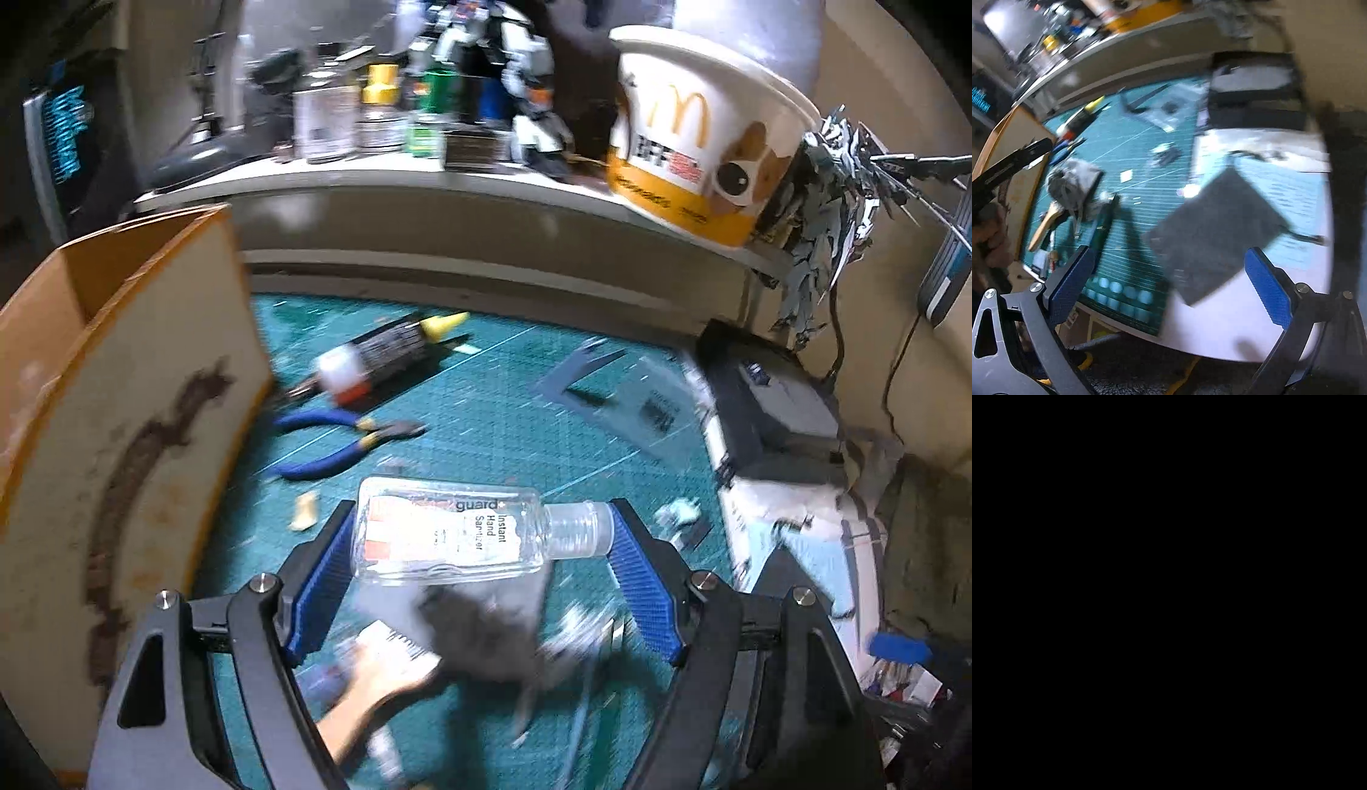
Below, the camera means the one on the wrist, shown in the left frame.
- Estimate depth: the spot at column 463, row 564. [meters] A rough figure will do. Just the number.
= 0.10
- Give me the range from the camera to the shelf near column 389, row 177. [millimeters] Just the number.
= 244
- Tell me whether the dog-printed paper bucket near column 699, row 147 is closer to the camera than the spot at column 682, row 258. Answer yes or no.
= yes
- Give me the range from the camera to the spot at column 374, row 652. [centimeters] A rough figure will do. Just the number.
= 16
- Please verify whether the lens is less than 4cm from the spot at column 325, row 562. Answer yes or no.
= no
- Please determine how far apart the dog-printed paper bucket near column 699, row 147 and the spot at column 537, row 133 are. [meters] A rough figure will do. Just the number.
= 0.13
